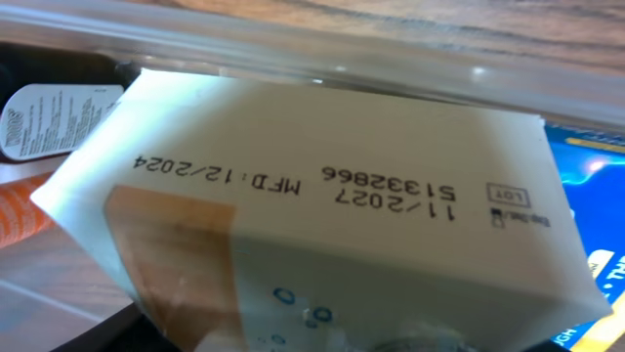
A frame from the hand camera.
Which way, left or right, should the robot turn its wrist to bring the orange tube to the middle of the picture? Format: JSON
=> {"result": "left"}
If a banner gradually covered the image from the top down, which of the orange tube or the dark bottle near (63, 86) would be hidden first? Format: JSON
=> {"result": "the dark bottle"}
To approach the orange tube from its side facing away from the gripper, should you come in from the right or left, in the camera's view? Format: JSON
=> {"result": "left"}
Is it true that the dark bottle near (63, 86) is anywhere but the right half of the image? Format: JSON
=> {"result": "yes"}
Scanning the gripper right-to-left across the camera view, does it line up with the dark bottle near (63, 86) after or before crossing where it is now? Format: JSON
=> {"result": "after"}
